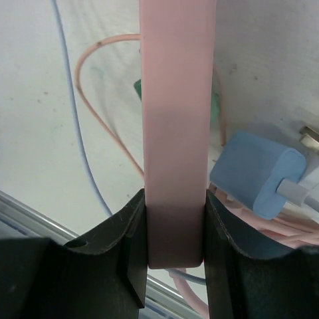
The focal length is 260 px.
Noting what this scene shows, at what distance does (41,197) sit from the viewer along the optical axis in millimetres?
342

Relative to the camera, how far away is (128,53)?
0.624ft

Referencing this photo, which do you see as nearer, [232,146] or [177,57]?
[177,57]

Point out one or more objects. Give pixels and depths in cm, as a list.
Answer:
- light-blue charger [260,176]: 14.3 cm
- pink power strip [177,119]: 9.9 cm

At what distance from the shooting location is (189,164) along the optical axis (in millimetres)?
105

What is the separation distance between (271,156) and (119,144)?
13.5cm

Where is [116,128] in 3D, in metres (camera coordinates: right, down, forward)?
(-0.037, -0.027, 0.230)

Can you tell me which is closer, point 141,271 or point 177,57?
point 177,57

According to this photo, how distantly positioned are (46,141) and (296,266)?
0.282m

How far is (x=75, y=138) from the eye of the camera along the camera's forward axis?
25.8 centimetres

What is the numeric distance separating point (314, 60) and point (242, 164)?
2.80 inches

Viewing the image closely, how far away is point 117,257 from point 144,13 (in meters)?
0.076

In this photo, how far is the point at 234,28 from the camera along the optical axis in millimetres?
152

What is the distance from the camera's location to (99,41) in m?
0.196

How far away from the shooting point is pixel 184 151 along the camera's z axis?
104 mm

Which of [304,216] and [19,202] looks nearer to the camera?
[304,216]

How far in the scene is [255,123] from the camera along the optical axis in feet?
0.569

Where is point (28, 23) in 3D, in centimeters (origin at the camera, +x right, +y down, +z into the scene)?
(-10.3, -10.8, 21.5)
